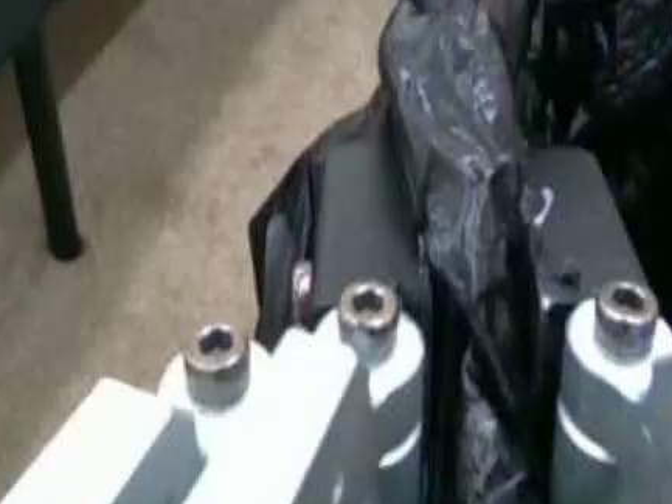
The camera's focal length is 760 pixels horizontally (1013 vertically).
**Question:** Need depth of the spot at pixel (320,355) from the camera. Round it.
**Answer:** Approx. 9 centimeters

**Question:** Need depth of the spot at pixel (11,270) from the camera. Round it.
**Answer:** Approx. 66 centimeters

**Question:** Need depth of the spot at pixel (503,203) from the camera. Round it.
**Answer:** Approx. 10 centimeters

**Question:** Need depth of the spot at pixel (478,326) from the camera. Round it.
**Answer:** Approx. 10 centimeters

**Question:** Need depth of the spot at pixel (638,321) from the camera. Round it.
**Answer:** Approx. 9 centimeters

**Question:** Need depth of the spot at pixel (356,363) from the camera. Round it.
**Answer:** Approx. 9 centimeters

